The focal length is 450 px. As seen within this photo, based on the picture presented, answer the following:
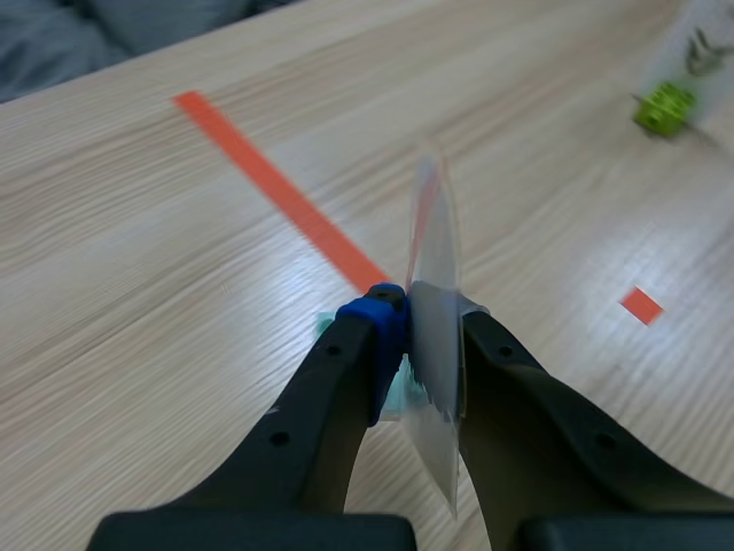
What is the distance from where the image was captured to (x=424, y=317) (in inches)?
4.40

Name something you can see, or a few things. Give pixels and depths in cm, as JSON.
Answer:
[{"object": "card", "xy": [436, 344], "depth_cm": 10.6}, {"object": "small green holder", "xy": [665, 109], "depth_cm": 33.5}]

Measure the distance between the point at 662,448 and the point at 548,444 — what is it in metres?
0.201

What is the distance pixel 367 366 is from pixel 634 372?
0.205 m

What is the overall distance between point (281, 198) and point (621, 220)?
0.738 ft

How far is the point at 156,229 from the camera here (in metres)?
0.270

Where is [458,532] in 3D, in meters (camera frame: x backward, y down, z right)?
(-0.198, 0.110, 0.039)

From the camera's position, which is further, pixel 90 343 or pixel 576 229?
pixel 576 229

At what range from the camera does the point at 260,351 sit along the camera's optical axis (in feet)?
0.772

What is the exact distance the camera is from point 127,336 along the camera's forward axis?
23.4 cm

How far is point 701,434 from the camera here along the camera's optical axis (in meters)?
0.228

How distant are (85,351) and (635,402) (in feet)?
0.939

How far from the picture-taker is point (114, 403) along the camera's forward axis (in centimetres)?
21.6

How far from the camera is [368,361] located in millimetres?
102

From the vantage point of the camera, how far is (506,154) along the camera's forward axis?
32.4cm

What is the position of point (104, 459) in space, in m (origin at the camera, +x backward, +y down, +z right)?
(-0.203, 0.080, -0.121)

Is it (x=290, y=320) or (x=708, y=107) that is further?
(x=708, y=107)

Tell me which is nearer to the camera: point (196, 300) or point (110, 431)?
point (110, 431)
